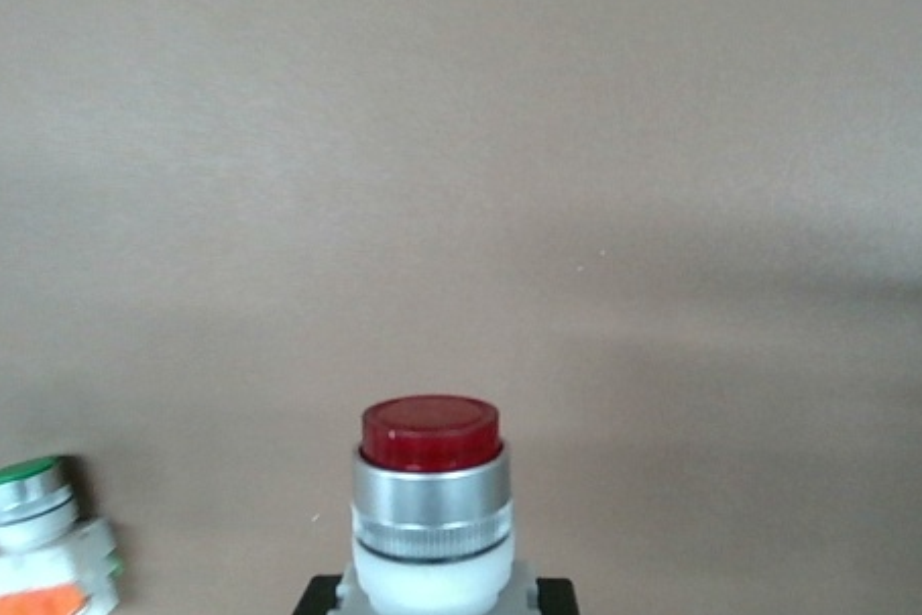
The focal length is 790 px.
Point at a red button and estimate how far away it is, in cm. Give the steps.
Pixel: (434, 434)
Edge pixels: (363, 433), (497, 433)
Size in pixels = 497 - 363 = 134 px
Real size ≈ 2.3 cm
Depth = focal length * real size / size in pixels = 790 * 2.3 / 134 = 13.6 cm
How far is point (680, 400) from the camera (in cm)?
29.3
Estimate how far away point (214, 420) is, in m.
0.299
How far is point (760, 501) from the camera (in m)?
0.299
